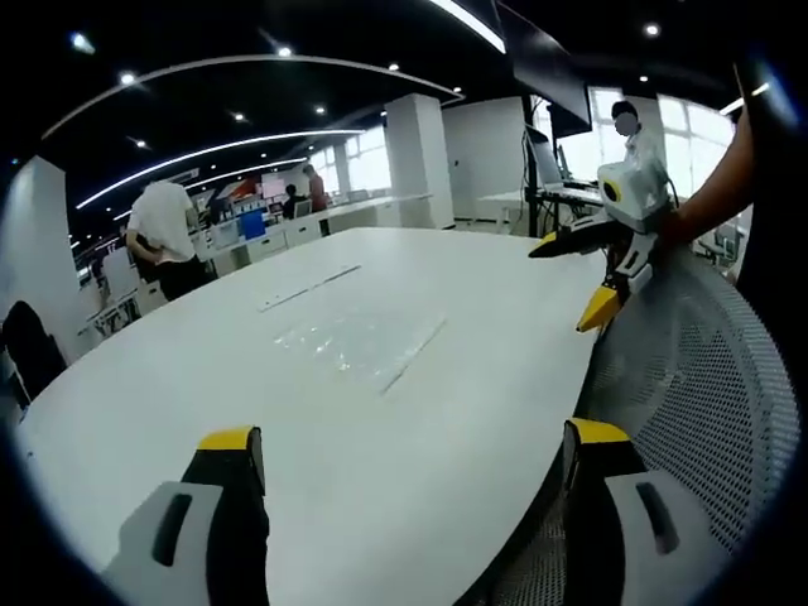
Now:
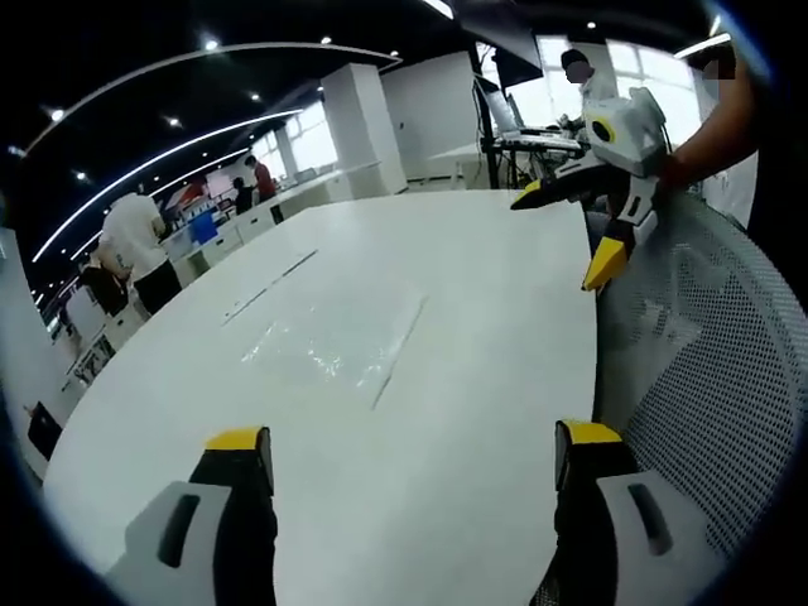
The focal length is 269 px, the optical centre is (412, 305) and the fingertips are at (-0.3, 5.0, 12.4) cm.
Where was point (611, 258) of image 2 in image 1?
[604, 304]
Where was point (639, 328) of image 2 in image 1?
[632, 371]
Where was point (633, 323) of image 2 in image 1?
[627, 366]
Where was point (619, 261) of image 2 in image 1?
[612, 308]
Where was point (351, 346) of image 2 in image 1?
[371, 350]
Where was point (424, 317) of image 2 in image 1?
[440, 336]
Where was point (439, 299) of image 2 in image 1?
[458, 325]
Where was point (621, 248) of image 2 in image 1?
[614, 295]
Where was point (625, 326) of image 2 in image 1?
[620, 368]
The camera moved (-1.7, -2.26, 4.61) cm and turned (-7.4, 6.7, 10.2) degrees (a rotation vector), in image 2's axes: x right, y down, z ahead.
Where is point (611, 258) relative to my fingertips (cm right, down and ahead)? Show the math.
Match in image 1: (604, 304)
Lens distortion: too large to triangulate
Depth: about 17.6 cm
Right of the camera: about 16.5 cm
Down from the camera: about -4.0 cm
From the fingertips = (right, down, depth) - fingertips = (16.5, -4.0, 17.6) - (-0.3, 5.0, 12.4) = (16.8, -9.0, 5.2) cm
Would the fingertips close on that exact spot? no
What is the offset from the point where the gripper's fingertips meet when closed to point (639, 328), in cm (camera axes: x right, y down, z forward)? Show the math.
Match in image 1: (632, 371)
Lens distortion: too large to triangulate
Depth: about 20.0 cm
Right of the camera: about 23.1 cm
Down from the camera: about 2.3 cm
From the fingertips = (right, down, depth) - fingertips = (23.1, 2.3, 20.0) - (-0.3, 5.0, 12.4) = (23.4, -2.7, 7.6) cm
Would the fingertips close on that exact spot? no
